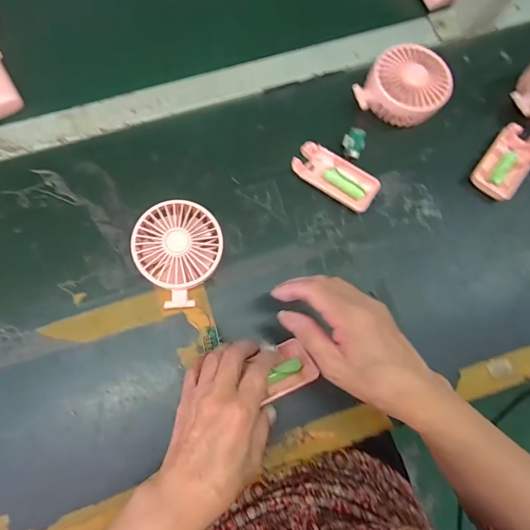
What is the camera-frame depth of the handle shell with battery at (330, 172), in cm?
42.6
